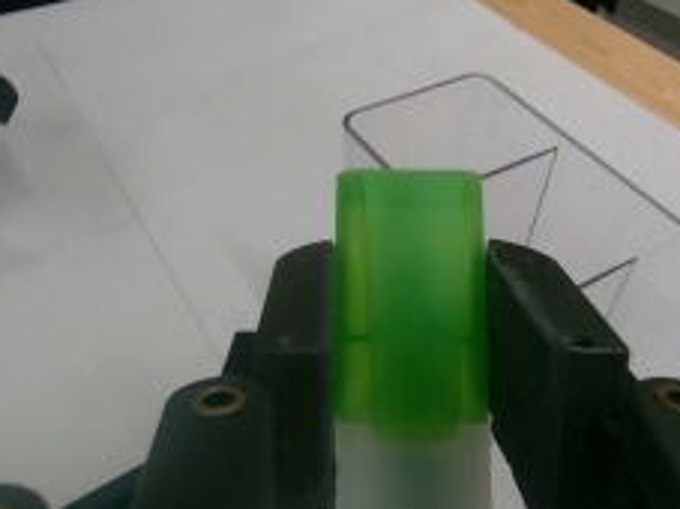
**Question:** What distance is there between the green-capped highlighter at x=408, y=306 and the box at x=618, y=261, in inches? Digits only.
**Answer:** 5.8

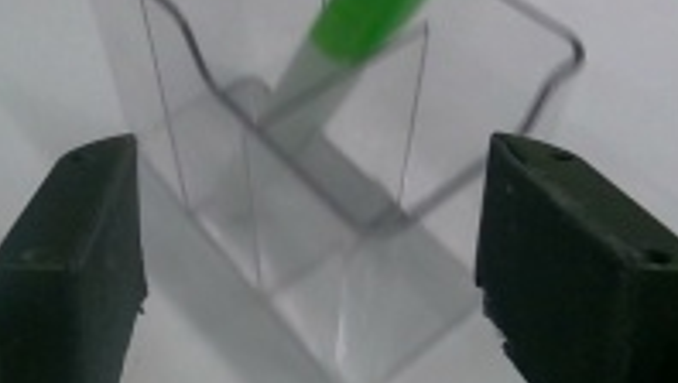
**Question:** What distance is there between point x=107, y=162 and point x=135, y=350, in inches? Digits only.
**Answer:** 5.7

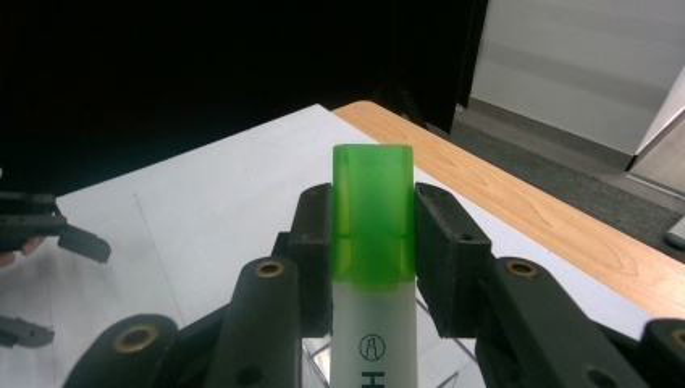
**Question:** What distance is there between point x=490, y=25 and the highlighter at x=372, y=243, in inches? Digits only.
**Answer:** 68.2

